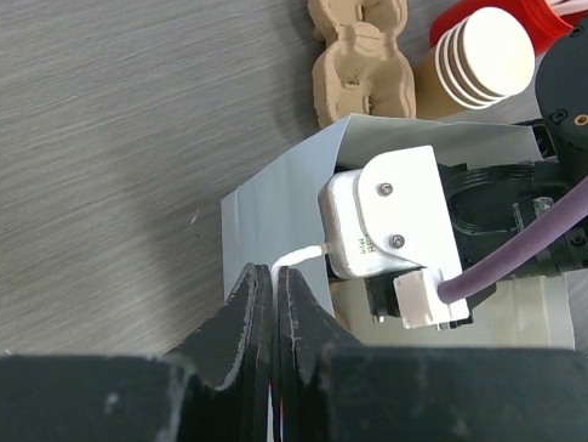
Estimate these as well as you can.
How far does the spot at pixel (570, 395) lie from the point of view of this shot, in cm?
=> 3.3 cm
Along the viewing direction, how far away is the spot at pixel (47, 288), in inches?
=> 15.6 in
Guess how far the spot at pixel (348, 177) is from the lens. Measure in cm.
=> 18.6 cm
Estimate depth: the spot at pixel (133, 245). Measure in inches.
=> 16.9 in
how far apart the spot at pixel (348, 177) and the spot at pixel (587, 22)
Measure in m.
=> 0.099 m
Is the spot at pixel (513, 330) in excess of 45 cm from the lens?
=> No
